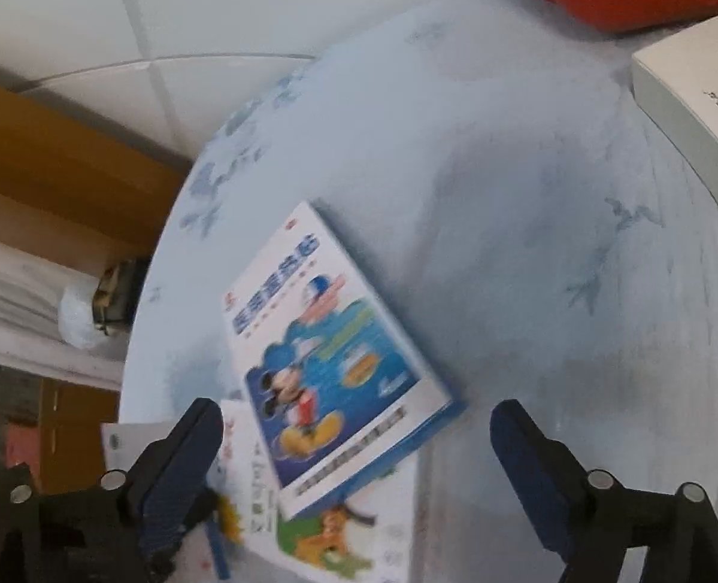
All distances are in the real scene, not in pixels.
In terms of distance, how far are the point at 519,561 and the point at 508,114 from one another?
220 millimetres

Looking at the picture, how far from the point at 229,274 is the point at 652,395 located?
29.9 cm

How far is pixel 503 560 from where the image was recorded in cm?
11.9

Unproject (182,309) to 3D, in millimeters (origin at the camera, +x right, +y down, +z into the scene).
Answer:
(-176, 18, 339)

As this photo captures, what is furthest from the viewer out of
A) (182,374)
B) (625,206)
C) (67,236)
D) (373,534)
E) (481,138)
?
(67,236)

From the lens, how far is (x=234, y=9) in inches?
10.62

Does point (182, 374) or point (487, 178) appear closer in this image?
point (487, 178)

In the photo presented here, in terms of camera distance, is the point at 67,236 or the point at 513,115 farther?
the point at 67,236

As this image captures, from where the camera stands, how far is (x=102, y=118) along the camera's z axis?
421 mm

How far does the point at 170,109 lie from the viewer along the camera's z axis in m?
0.413

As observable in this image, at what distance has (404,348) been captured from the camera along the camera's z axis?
164 mm

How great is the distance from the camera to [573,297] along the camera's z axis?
0.135 metres

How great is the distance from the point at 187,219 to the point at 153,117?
19.0 cm

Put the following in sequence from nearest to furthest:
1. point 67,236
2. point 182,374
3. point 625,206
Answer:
point 625,206
point 182,374
point 67,236

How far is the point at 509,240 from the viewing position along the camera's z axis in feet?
0.523

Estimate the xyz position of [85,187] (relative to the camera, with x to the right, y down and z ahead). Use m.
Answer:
(-0.416, -0.160, 0.435)

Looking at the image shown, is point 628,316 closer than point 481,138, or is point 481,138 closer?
point 628,316

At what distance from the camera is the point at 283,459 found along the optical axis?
0.186 metres

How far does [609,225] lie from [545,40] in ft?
0.433

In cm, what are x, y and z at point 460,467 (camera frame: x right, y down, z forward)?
(4.5, 7.8, 14.6)

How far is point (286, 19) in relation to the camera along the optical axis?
282 mm

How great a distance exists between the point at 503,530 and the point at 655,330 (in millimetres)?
104

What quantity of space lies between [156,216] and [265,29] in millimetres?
341
